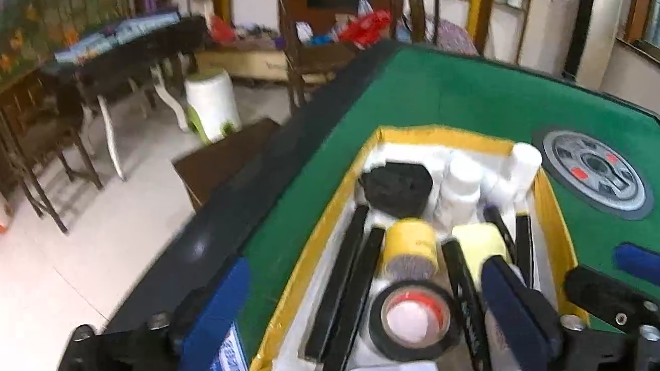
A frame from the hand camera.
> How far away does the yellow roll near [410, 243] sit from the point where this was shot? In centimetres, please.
21.1
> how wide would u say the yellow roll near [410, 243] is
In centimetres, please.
3.9
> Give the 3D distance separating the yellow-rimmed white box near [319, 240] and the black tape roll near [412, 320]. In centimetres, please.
8.9
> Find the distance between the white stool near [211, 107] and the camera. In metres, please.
1.605
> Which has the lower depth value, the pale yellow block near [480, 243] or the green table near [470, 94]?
pale yellow block
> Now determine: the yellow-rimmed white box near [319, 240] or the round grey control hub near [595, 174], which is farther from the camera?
round grey control hub
